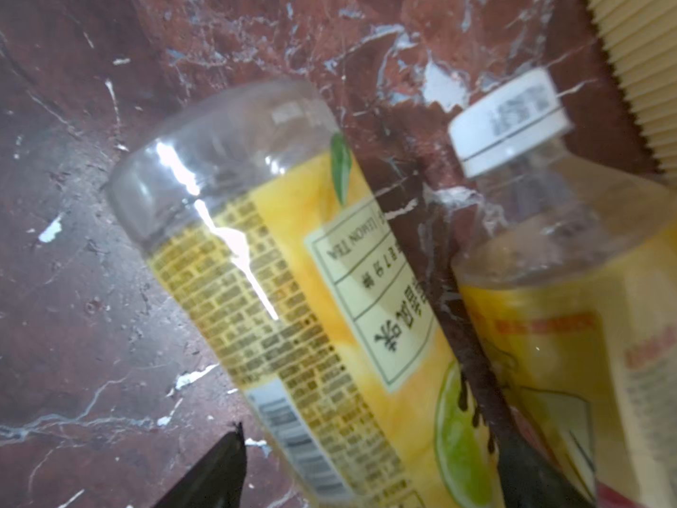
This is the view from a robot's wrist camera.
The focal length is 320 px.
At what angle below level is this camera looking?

Roughly 84°

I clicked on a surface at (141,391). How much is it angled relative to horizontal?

Roughly 0°

